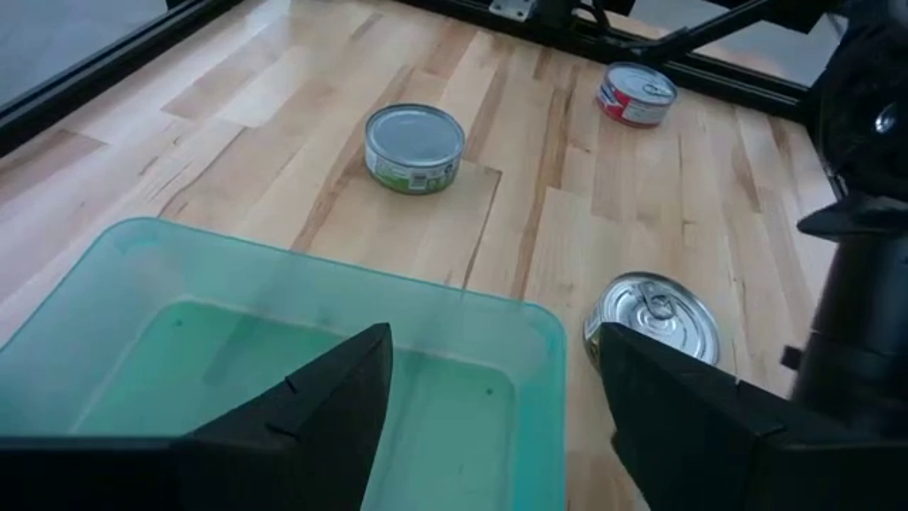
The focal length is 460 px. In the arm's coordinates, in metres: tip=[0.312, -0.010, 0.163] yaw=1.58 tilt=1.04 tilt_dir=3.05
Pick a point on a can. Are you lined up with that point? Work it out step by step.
Can: at (414, 135)
Going straight down, the gripper lands at: (419, 502)
Error right in the image ~ -0.022 m
Error up in the image ~ 0.274 m
Image right, in the arm's axes = (cos(yaw), sin(yaw)) = (cos(1.58), sin(1.58)) = (-0.009, 1.000)
Image up, in the arm's axes = (-sin(yaw), cos(yaw)) = (-1.000, -0.009)
Move = error right * image right + error up * image up = -0.022 * (-0.009, 1.000) + 0.274 * (-1.000, -0.009) = (-0.274, -0.024) m
New position = tip + move = (0.312, -0.010) + (-0.274, -0.024) = (0.038, -0.034) m
Length of the move = sqrt((-0.274)**2 + (-0.024)**2) = 0.275 m
Lined up (within 0.02 m)? 0.275 >= 0.02, so no
